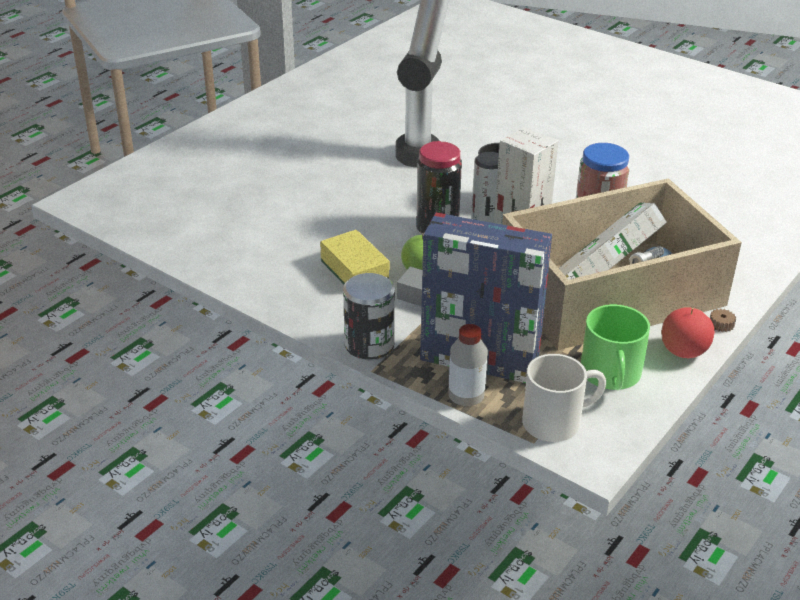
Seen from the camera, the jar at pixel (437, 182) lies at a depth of 184cm.
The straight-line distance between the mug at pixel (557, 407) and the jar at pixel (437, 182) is 51cm.
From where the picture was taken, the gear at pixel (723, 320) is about 171cm away.
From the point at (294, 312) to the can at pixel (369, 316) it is 19cm.
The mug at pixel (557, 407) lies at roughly 149cm from the camera.
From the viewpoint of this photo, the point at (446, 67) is 244cm away.
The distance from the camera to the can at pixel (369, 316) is 160cm.
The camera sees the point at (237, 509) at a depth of 227cm.
